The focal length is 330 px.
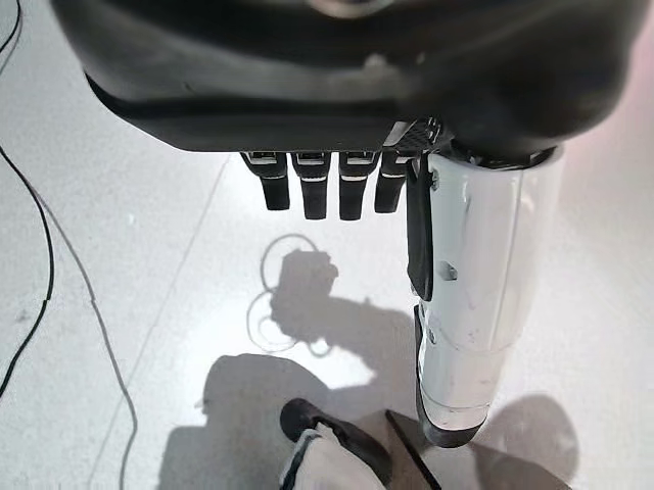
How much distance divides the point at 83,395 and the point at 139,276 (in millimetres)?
179

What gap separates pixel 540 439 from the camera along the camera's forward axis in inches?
20.30

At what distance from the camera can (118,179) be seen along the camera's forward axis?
54.8 centimetres

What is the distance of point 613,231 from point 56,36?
1.065m

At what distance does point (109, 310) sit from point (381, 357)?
42.0 cm

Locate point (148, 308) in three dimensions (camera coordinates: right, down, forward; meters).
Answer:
(-0.284, 0.105, 0.506)

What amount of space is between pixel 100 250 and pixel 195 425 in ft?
0.991

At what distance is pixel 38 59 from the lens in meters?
0.582

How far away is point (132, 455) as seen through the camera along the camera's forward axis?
0.460 m

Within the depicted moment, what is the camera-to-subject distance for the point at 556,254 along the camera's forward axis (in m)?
0.583

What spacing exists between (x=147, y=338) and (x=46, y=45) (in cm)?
55.5

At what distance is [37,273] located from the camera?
502 millimetres

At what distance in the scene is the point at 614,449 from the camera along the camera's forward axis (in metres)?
0.522

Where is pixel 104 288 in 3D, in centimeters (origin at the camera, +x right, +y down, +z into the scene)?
(-35.1, 7.4, 50.7)

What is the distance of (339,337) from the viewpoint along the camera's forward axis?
52.6 centimetres

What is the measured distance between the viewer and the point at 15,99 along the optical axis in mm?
563

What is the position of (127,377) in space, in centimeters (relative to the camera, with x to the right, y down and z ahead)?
(-30.1, 19.9, 48.2)

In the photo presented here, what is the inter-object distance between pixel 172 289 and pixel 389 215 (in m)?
0.372
